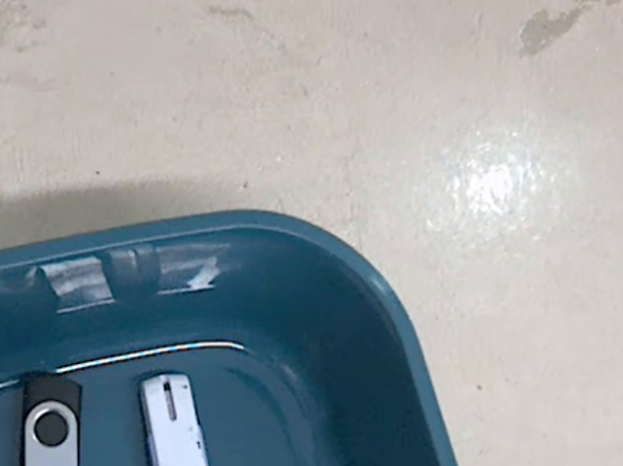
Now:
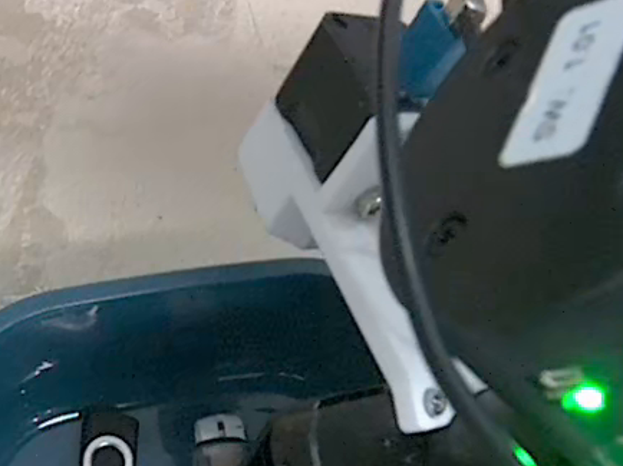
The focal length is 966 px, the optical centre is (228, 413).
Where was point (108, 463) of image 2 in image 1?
[52, 430]
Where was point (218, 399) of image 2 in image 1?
[164, 359]
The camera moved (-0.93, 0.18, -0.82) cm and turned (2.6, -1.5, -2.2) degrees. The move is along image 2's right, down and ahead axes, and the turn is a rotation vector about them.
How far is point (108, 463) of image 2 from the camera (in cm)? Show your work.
In image 1: (52, 430)
Lens distortion: small
Without the rotation = (52, 430) rotated by (-2.6, 1.5, 2.2) degrees = (76, 467)
Disparity in x = 76 - 108 = -32 px
Pixels from centre = 76 - 228 = -152 px
Depth = (focal length × move right - pixels from centre × move ahead) / disparity = (966 × (-0.93) - (-152) × (-0.82)) / (-32) = (-898.38 - 124.64) / (-32) = -1023.02 / (-32) = 32.0 cm
